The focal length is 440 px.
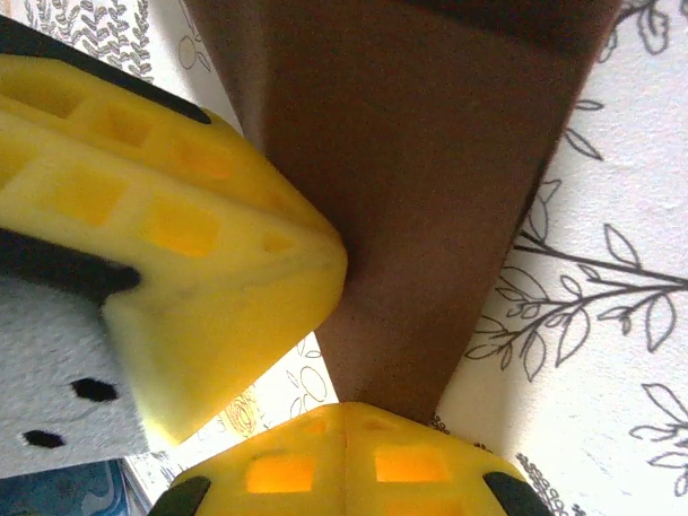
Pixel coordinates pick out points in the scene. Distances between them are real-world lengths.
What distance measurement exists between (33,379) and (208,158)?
0.132 feet

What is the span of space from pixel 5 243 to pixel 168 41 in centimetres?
9.1

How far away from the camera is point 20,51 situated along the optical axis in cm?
6.8

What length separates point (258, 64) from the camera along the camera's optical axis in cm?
8.8

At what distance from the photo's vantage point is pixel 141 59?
0.128 m

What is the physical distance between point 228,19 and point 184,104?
2.5cm

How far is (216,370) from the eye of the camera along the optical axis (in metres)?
0.063

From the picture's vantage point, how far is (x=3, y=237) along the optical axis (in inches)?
1.75

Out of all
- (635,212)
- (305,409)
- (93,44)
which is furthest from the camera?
(93,44)

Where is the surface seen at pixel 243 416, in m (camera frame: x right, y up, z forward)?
(-0.029, -0.046, 0.128)

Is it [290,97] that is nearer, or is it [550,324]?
[550,324]

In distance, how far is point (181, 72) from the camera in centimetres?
11.5

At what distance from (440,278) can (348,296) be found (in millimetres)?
21

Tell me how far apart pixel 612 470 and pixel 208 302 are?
5.8cm

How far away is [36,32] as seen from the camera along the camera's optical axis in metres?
0.074

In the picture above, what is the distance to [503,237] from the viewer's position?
0.062m

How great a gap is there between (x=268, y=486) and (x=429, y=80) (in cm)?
6.8

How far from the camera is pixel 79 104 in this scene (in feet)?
0.218

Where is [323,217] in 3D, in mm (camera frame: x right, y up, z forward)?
(-4, 7, 79)

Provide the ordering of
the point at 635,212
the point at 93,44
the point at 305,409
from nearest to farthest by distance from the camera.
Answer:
the point at 635,212
the point at 305,409
the point at 93,44

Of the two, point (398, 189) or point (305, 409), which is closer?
point (398, 189)

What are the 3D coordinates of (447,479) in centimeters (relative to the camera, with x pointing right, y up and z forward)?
(1.5, -3.2, 6.4)

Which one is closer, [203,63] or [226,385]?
[226,385]
